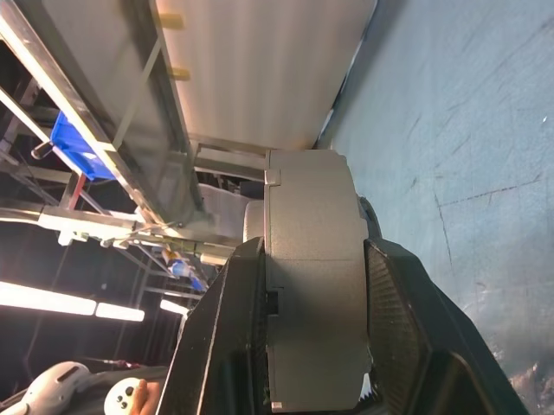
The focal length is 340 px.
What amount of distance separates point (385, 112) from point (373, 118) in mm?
53

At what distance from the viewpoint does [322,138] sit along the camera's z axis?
93.5cm

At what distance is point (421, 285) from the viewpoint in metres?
0.070

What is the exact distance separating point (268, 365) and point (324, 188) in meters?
0.049

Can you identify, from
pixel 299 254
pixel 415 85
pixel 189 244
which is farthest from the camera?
pixel 189 244

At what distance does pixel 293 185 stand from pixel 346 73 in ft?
2.503

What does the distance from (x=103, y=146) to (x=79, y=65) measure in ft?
0.515

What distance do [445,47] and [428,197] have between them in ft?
0.468

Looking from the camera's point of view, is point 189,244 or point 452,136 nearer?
point 452,136

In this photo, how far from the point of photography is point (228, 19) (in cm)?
70.9

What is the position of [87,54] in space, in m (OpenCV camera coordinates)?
(-0.271, -0.227, 0.493)

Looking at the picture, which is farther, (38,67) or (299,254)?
(38,67)

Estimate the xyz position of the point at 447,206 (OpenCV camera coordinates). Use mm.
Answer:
(137, -2, 266)

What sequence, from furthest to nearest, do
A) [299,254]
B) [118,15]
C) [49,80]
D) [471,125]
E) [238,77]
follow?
[238,77] > [118,15] > [49,80] > [471,125] > [299,254]

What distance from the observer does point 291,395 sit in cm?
8.9

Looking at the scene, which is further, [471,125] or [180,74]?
[180,74]

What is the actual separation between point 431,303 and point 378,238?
27 mm

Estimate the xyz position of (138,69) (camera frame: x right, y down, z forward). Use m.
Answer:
(-0.263, -0.273, 0.663)

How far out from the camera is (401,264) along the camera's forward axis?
0.246ft

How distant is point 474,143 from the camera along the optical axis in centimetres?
24.4

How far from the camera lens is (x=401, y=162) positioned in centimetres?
37.3

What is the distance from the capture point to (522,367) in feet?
0.566

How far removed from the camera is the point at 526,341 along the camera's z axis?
6.79 inches
